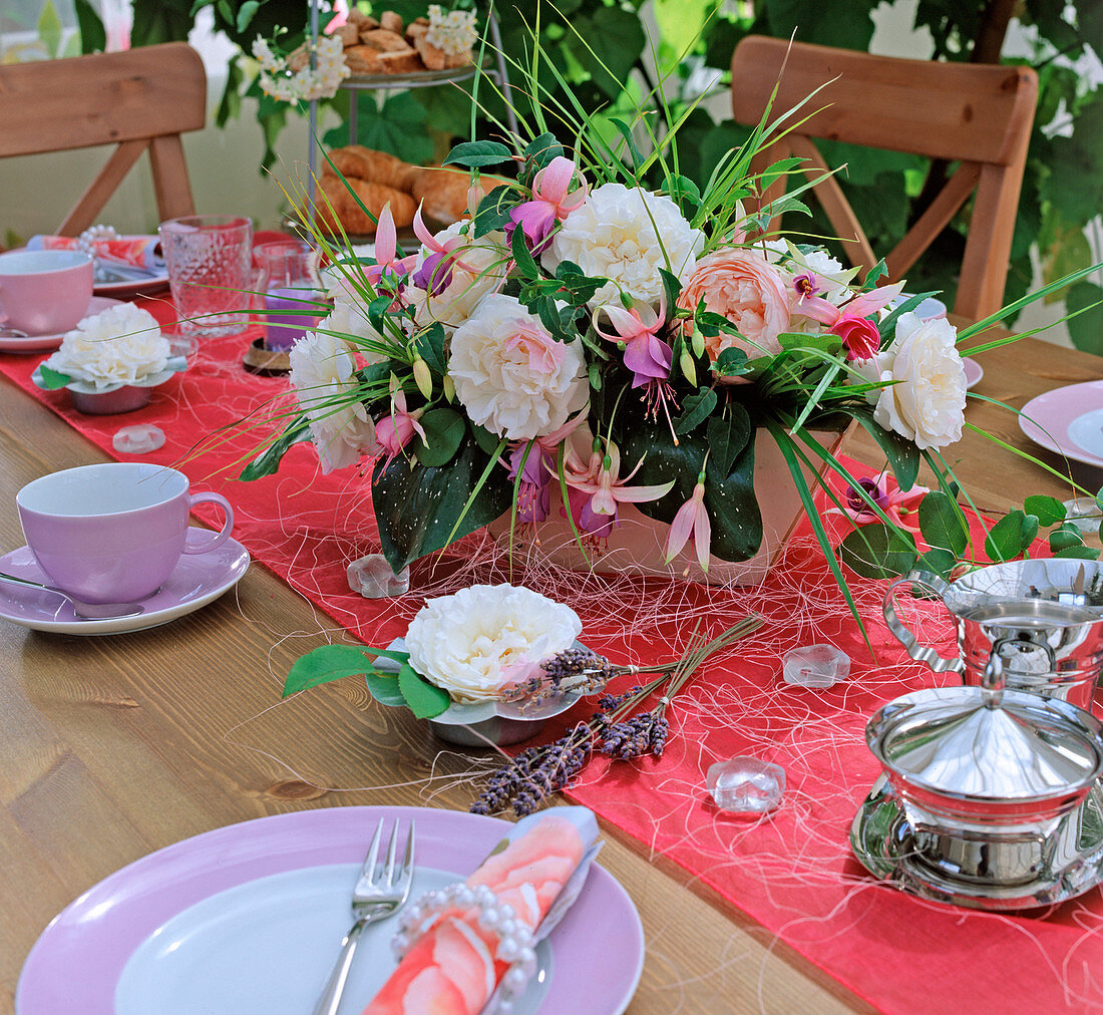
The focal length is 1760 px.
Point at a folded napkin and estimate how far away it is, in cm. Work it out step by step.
Location: (109, 250)
Edges: (28, 241), (163, 258)
Apparent size = √((163 − 28)² + (258 − 241)²) = 136 px
Actual size ≈ 13.4 cm
Distance from the camera = focal length × actual size ÷ apparent size = 1760 × 13.4 ÷ 136 = 173.4 cm
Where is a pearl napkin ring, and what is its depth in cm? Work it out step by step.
Location: (486, 922)
Edges: (415, 902), (535, 962)
Apparent size = √((535 − 415)² + (962 − 902)²) = 134 px
Actual size ≈ 5.6 cm
Distance from the camera = focal length × actual size ÷ apparent size = 1760 × 5.6 ÷ 134 = 73.6 cm
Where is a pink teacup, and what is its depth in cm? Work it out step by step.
Location: (112, 529)
Edges: (24, 531), (232, 525)
Apparent size = √((232 − 24)² + (531 − 525)²) = 208 px
Actual size ≈ 12.0 cm
Distance from the camera = focal length × actual size ÷ apparent size = 1760 × 12.0 ÷ 208 = 101.5 cm
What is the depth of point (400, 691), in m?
0.905
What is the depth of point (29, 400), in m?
1.403
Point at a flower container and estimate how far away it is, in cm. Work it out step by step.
Location: (652, 536)
Edges: (519, 555), (840, 449)
Apparent size = √((840 − 519)² + (555 − 449)²) = 338 px
Actual size ≈ 20.6 cm
Distance from the camera = focal length × actual size ÷ apparent size = 1760 × 20.6 ÷ 338 = 107.3 cm
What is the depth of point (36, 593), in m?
1.042
